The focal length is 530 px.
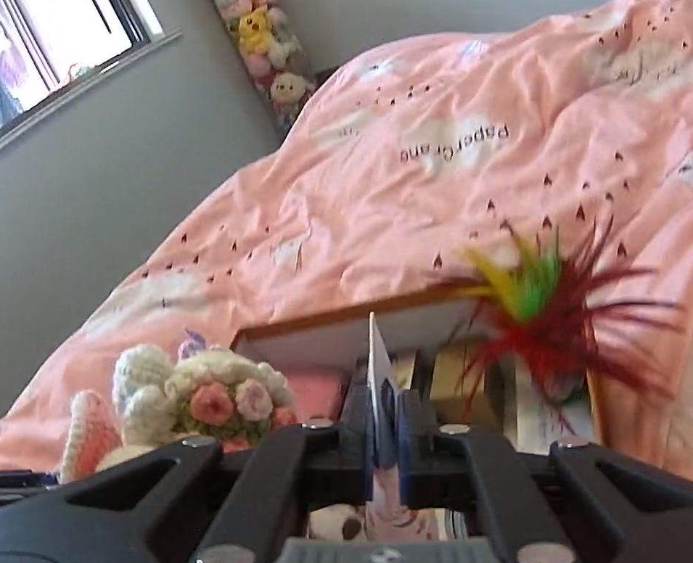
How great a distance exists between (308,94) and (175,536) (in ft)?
8.19

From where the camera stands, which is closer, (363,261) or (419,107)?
(363,261)

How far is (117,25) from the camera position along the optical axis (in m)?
2.01

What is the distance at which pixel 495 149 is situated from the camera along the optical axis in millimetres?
738

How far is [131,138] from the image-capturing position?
1.89 m

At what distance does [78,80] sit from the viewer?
5.692ft

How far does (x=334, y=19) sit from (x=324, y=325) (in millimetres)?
2158

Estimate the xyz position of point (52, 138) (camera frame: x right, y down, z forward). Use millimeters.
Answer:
(-1010, -478, 1617)

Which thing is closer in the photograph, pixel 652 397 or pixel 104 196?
pixel 652 397

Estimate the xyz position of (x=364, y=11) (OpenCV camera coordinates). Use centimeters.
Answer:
(6.3, -117.6, 217.3)

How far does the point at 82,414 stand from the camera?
0.20 metres

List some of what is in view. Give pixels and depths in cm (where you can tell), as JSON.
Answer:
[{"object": "flat white tube", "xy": [377, 373]}, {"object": "feather shuttlecock", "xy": [532, 315], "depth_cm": 34.4}]

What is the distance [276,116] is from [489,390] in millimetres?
2297

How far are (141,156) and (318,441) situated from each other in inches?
80.41

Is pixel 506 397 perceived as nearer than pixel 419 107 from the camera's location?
Yes

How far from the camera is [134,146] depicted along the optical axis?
6.231 feet

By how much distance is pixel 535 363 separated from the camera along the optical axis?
34.9 centimetres

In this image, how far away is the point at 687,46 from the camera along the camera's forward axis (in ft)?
2.43
